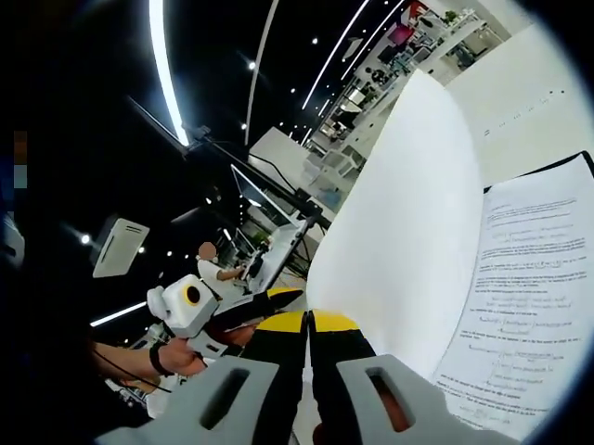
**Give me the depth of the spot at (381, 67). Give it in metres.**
3.750 m

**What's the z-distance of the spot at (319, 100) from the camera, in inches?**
193.3 in

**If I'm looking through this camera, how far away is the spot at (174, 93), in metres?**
1.266 m

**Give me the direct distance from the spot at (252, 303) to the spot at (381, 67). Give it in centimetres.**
613.2 cm

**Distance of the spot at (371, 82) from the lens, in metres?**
4.102 m

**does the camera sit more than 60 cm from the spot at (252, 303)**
no

